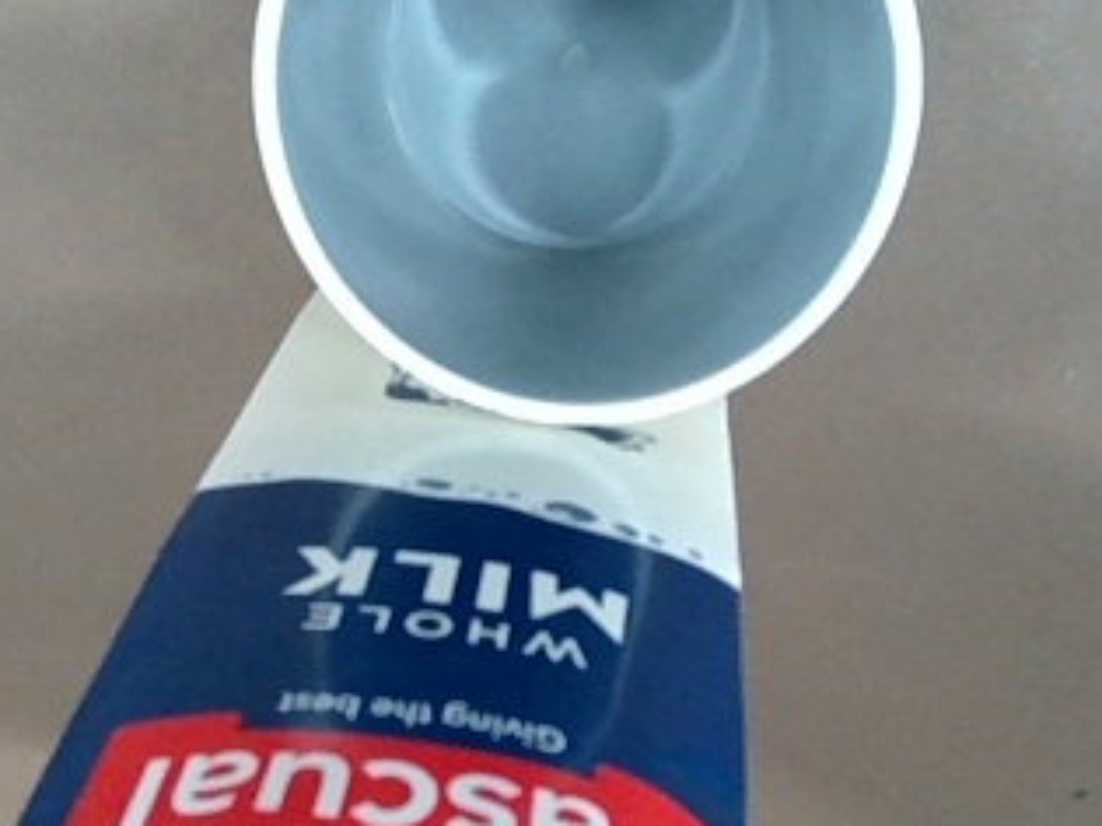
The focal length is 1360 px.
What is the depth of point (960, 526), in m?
0.279
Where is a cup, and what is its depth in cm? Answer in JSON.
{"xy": [592, 50], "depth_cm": 24.8}
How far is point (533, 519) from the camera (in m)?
0.149
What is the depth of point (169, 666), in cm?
13.1
